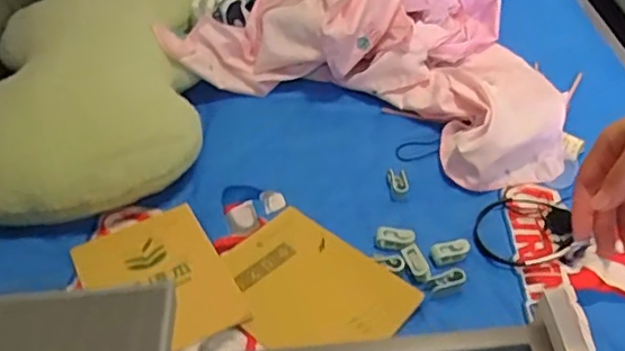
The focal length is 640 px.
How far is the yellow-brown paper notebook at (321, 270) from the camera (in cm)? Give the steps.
Edges: (241, 292), (423, 294)
Physical size ≈ 24.4 cm
Size in pixels = √((423 − 241)² + (294 − 292)²) = 182 px
Distance from the camera = focal length × physical size / size in pixels = 640 × 24.4 / 182 = 85.8 cm
